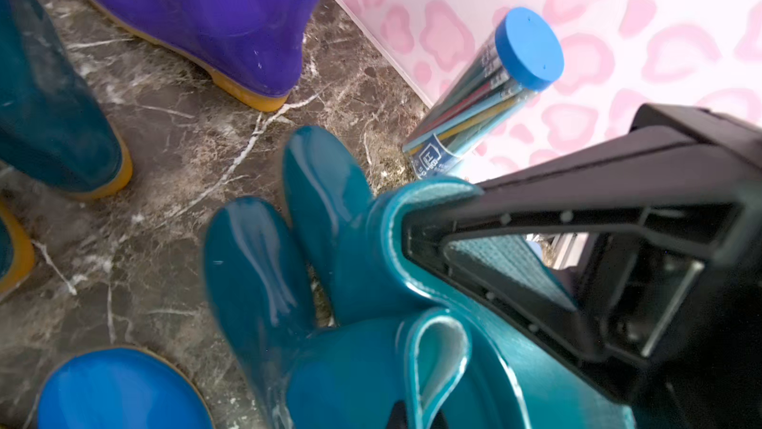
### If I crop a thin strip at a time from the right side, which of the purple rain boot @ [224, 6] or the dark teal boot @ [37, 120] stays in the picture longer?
the dark teal boot

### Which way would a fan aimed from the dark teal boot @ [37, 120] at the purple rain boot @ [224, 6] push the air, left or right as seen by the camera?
right

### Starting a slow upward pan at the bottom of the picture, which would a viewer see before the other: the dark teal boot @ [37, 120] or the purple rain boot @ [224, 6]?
the dark teal boot

